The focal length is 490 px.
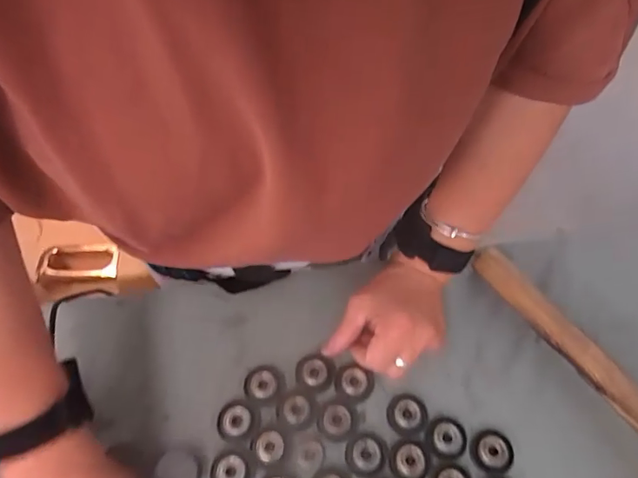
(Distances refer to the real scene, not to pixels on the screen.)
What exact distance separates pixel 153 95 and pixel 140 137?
2.3 cm

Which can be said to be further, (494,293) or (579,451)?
(494,293)

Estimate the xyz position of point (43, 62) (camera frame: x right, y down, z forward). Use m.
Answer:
(-0.107, -0.069, 0.190)

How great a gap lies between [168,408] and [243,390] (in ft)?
0.206

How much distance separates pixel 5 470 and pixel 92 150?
8.80 inches

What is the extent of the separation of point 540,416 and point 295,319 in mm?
222

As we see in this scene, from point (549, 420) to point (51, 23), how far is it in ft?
1.418

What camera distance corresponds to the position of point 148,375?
0.418 meters

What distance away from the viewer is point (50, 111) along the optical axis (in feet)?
0.666

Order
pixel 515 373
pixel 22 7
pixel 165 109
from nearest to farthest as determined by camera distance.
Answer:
pixel 22 7 < pixel 165 109 < pixel 515 373

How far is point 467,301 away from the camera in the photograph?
460mm

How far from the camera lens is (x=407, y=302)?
1.282 ft

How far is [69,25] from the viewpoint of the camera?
0.184 metres

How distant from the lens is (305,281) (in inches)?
18.04

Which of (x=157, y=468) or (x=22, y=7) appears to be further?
(x=157, y=468)

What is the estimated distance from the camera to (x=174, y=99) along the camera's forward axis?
20.5 centimetres

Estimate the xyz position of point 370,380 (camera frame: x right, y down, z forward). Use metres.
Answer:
(0.044, 0.121, 0.417)

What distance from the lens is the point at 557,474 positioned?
0.383 meters

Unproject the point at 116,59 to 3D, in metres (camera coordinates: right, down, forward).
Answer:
(-0.081, -0.072, 0.194)

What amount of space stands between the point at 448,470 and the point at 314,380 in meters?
0.124

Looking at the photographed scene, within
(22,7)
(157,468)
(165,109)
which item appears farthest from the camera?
(157,468)

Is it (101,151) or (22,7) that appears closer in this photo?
(22,7)

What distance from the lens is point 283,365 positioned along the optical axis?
1.400 feet
